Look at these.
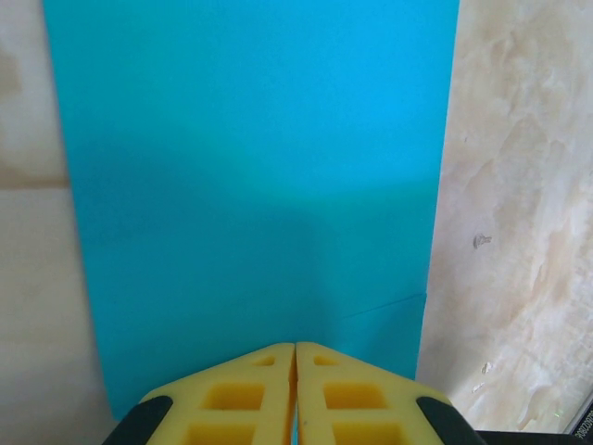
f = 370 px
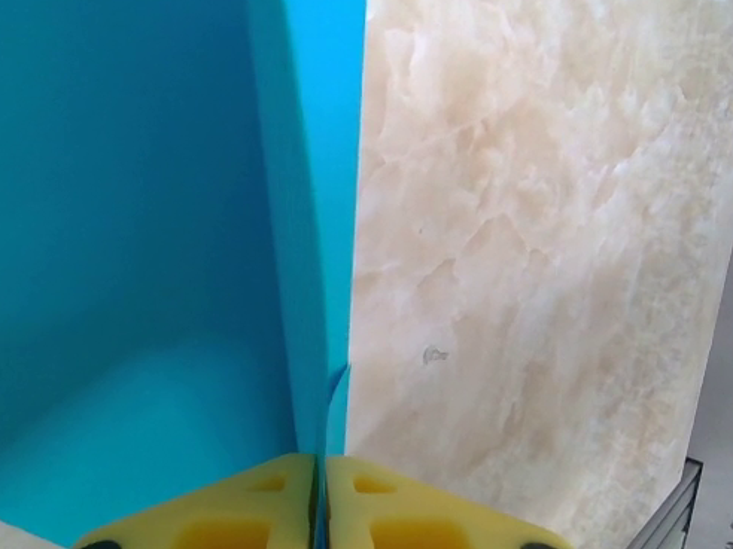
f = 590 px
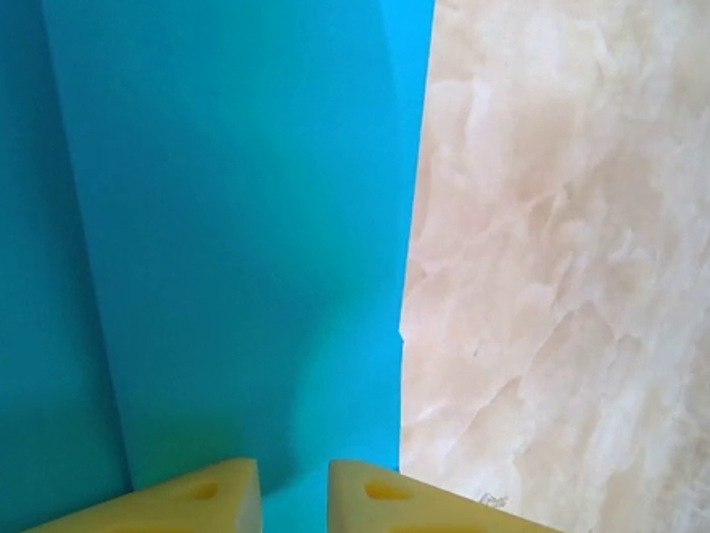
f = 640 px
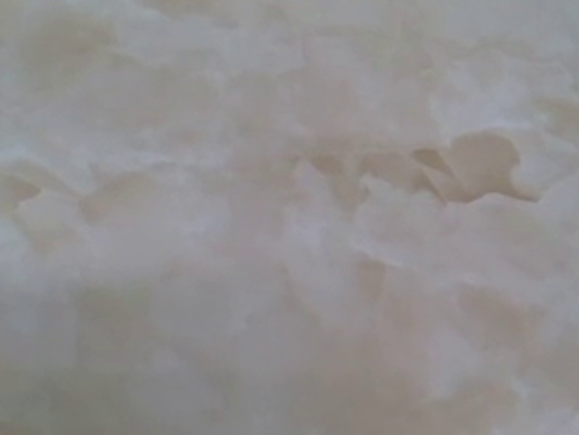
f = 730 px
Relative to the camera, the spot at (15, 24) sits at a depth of 0.230 metres.
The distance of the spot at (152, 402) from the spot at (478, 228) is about 0.120 metres.
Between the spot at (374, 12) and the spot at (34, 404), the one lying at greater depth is the spot at (374, 12).
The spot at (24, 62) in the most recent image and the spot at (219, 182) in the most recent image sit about 0.070 metres from each other.
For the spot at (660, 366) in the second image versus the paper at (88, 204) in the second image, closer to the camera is the paper at (88, 204) in the second image.
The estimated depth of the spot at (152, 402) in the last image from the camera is 0.192 metres.
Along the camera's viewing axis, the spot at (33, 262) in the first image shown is 0.056 metres out.
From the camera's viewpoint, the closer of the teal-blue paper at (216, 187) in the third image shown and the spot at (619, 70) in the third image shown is the teal-blue paper at (216, 187) in the third image shown.
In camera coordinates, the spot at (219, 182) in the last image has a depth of 0.225 metres.
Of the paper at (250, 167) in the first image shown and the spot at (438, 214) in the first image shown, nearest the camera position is the paper at (250, 167) in the first image shown.
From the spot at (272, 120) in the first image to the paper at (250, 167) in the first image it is 0.011 metres.
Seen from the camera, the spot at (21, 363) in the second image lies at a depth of 0.091 metres.
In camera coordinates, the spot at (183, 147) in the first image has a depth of 0.066 metres.
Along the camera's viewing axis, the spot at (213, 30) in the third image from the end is 0.105 metres out.
